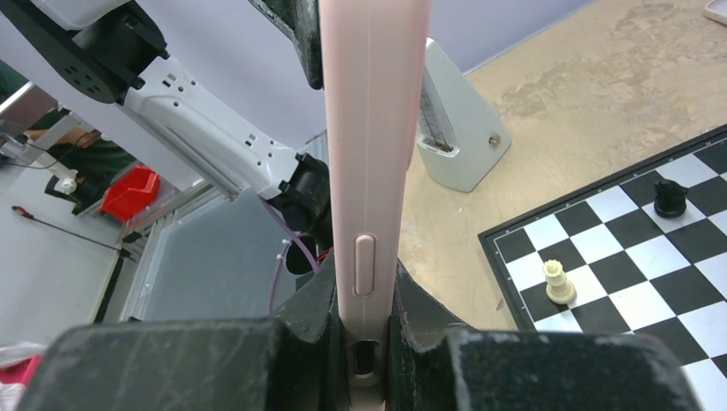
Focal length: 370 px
(1) how far is the hand from the pink case at x=372, y=29 at the finger tips
Give it in centimetres. Roughly is fine.
Solution: 11 centimetres.
